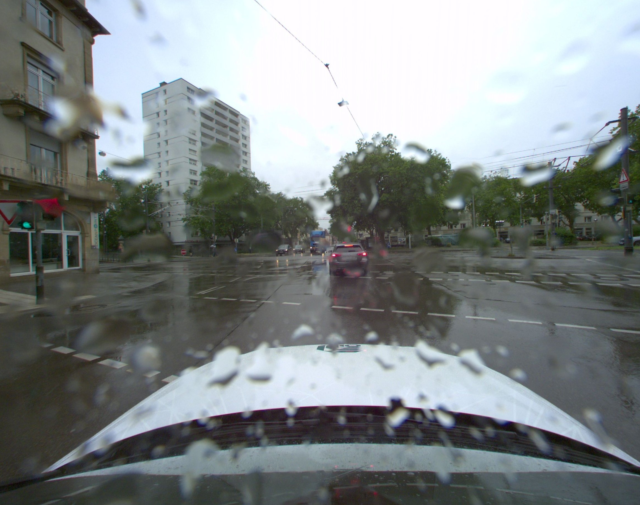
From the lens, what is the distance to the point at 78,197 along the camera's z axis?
16206 mm

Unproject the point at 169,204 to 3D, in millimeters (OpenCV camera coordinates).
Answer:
(-40317, -12974, 74378)

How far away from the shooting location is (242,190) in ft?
210

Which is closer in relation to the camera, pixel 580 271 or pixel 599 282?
pixel 599 282

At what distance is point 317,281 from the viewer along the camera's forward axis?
36.5ft

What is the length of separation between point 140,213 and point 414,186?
66.2m

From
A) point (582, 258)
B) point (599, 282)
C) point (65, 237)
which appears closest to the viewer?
point (599, 282)

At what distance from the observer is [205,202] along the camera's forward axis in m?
63.6

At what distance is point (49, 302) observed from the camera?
8699 millimetres

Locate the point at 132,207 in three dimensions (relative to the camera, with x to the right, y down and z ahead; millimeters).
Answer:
(-45544, -10877, 67900)

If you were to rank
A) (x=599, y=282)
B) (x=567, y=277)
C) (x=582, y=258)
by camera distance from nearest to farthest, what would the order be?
(x=599, y=282) < (x=567, y=277) < (x=582, y=258)

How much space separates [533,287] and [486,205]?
196ft

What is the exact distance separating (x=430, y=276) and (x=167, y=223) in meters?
79.9

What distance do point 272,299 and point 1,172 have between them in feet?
47.1

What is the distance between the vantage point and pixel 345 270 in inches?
441

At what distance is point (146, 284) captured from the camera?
12.9 m

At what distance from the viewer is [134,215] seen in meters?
64.2

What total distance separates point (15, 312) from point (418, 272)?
511 inches

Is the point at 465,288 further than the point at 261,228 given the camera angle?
No

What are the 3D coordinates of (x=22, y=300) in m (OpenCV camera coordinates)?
(-9.26, 1.46, 9.01)

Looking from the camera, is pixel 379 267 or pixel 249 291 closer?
pixel 249 291

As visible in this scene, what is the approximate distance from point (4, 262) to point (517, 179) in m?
76.5

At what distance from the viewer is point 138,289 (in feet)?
38.1
